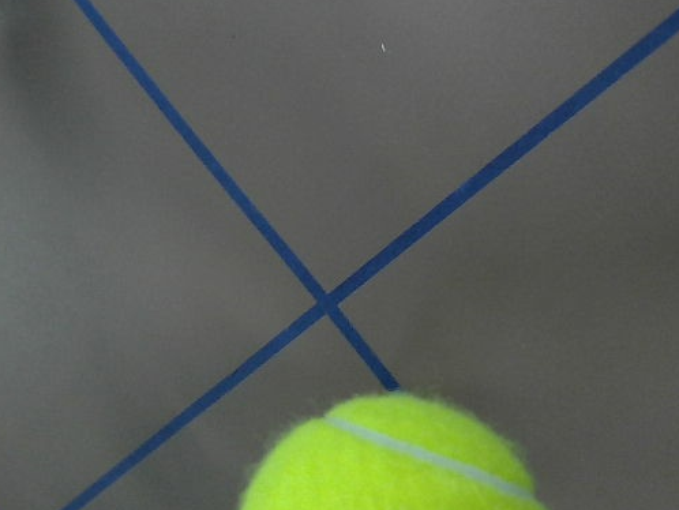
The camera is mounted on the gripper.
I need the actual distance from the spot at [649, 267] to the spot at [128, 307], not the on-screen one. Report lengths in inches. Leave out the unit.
14.5
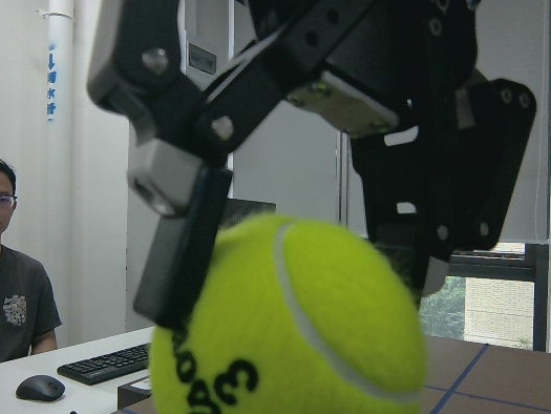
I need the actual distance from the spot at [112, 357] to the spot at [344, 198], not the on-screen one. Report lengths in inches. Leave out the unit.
30.0
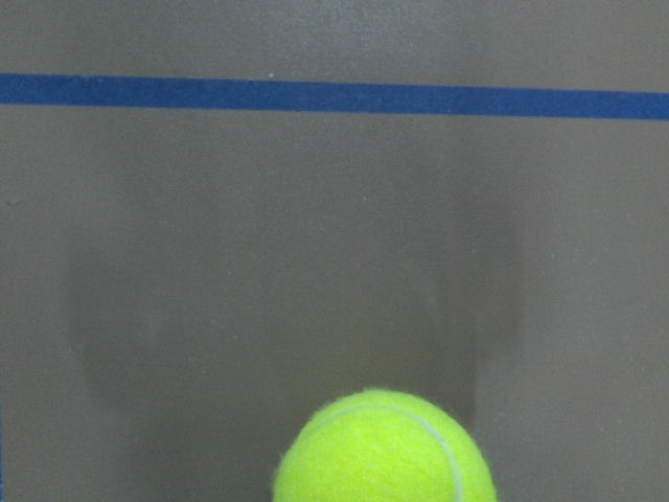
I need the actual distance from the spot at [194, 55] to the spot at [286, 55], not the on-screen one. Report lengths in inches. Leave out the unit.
1.3
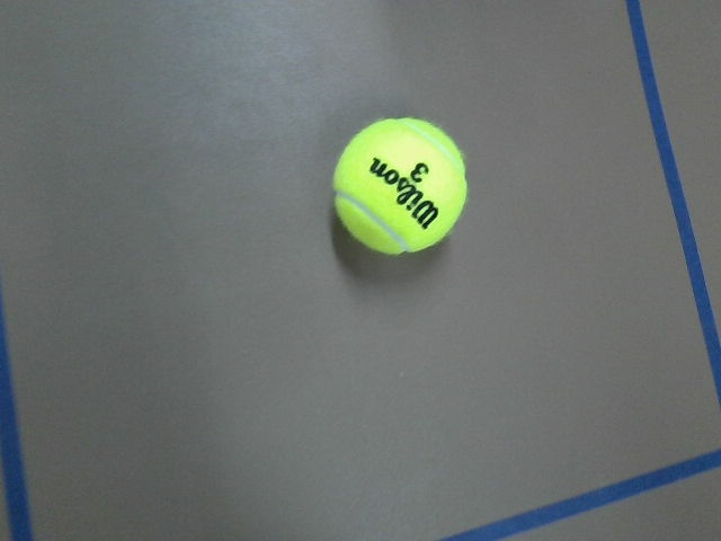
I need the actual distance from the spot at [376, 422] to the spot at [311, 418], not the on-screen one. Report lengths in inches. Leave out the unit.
1.4
